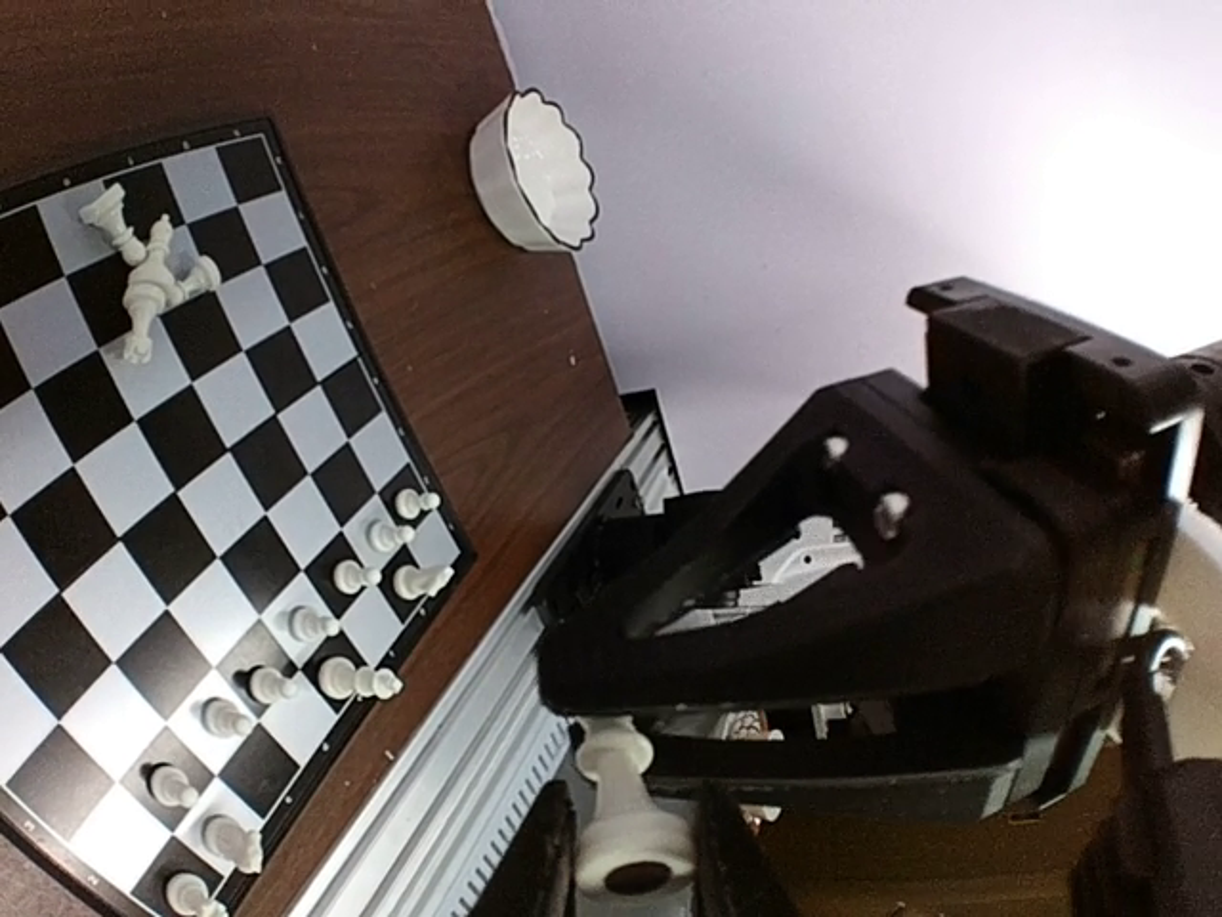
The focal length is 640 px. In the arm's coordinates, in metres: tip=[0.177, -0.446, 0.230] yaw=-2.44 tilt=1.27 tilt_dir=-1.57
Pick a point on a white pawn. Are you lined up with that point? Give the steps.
White pawn: pixel (172, 788)
Where the gripper would land if lowered straight down: (635, 810)
Offset right in the image ≈ 0.018 m (as if seen from straight overhead; perspective puts the point's pixel left of the landing spot)
Offset up in the image ≈ -0.027 m (as if seen from straight overhead; perspective puts the point's pixel above the landing spot)
Image right, in the arm's axes = (cos(yaw), sin(yaw)) = (cos(-2.44), sin(-2.44)) = (-0.764, -0.645)
Image up, in the arm's axes = (-sin(yaw), cos(yaw)) = (0.645, -0.764)
Move = offset right * image right + offset up * image up = 0.018 * (-0.764, -0.645) + (-0.027) * (0.645, -0.764) = (-0.031, 0.009) m
Target = tip + move = (0.177, -0.446) + (-0.031, 0.009) = (0.146, -0.437) m
Length of the move = sqrt((-0.031)^2 + 0.009^2) = 0.032 m
Lined up (within 0.02 m)? 0.032 >= 0.02, so no
